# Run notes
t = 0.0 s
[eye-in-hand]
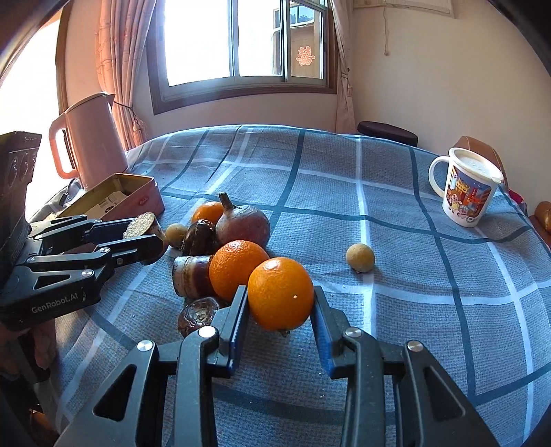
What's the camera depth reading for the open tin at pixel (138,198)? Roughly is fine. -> 9 in
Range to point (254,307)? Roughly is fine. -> 4 in
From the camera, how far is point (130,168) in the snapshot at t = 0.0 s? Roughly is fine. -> 17 in
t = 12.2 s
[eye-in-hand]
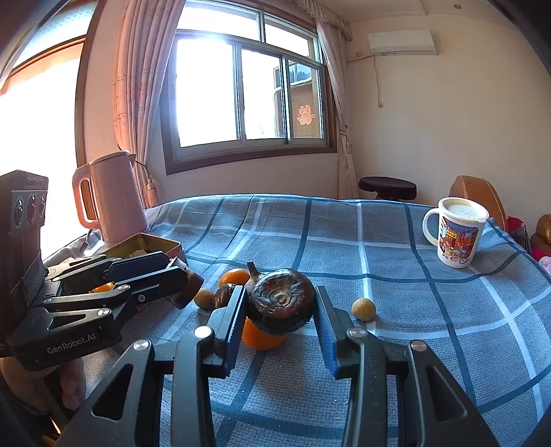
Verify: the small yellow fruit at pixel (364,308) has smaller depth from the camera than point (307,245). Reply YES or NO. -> YES
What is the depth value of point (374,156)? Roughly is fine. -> 85 in
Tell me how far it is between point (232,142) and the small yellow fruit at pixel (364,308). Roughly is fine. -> 58 in
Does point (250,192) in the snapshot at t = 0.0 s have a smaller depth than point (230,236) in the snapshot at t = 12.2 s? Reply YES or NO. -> YES
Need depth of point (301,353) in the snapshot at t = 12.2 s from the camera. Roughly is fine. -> 7 in
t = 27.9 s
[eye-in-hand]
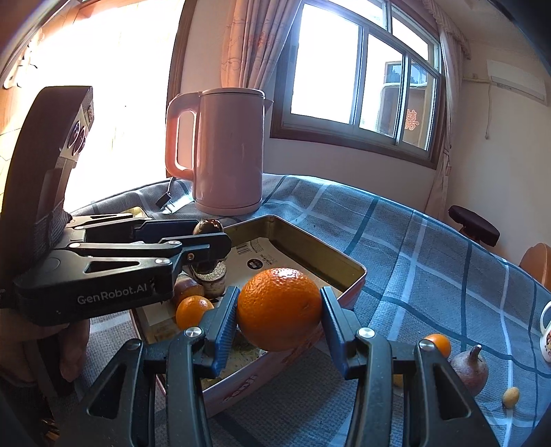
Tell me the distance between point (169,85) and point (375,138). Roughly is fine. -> 55 in
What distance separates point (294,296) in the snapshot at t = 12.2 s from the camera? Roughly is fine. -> 4 in
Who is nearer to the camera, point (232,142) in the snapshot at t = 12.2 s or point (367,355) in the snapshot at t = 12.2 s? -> Point (367,355) in the snapshot at t = 12.2 s
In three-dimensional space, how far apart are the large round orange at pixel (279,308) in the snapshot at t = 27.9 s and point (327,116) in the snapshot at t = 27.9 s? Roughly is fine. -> 55 in
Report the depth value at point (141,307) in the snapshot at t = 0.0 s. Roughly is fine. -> 6 in
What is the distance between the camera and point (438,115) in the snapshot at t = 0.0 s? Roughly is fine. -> 55 in
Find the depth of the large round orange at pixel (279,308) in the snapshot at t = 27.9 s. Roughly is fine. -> 4 in
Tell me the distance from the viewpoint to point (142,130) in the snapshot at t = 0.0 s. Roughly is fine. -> 32 in
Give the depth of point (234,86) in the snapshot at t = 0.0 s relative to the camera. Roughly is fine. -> 46 in
